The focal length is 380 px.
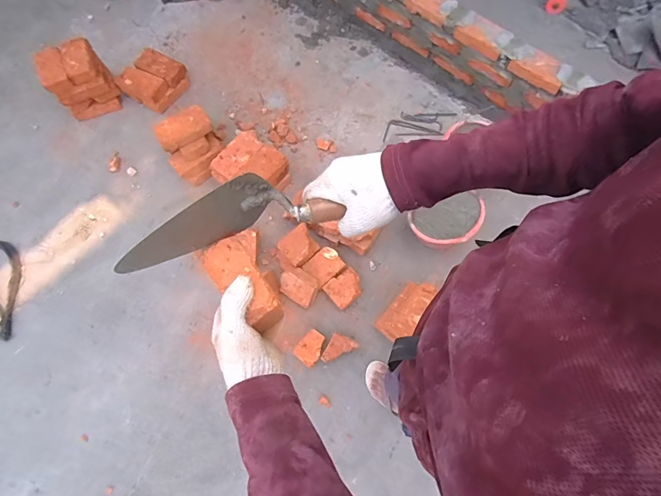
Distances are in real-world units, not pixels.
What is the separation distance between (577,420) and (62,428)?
1.532 meters

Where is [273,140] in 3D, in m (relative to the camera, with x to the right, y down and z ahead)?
(-0.237, -0.445, 1.595)

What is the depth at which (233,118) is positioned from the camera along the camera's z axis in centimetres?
165.9

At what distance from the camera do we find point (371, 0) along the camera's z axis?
161.8 cm

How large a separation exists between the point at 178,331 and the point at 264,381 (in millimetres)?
1093

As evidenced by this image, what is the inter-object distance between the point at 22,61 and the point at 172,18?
0.752 metres

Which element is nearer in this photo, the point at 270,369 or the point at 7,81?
the point at 270,369

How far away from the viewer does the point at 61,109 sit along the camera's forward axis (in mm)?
1689

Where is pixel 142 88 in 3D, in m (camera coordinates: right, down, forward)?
(-0.787, -0.669, 1.606)

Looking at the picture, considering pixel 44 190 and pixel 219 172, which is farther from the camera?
pixel 44 190

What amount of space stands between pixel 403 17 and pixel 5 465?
6.963 feet

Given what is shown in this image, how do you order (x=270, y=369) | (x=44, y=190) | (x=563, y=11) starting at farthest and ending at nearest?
(x=563, y=11) > (x=44, y=190) > (x=270, y=369)

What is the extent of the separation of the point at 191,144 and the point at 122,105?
1.695ft

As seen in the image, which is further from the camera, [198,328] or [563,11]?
[563,11]

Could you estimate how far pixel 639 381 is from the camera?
0.156 m

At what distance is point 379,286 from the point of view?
4.516ft

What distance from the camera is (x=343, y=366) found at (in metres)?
1.263

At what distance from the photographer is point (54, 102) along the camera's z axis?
171.8 cm

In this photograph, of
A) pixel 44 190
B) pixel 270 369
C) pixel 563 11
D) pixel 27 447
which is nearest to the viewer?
pixel 270 369

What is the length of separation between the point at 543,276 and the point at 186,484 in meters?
1.301

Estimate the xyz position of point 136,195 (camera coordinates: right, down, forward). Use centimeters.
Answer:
(-76.4, -20.5, 150.8)

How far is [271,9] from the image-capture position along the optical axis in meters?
1.839

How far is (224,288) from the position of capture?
16.56 inches
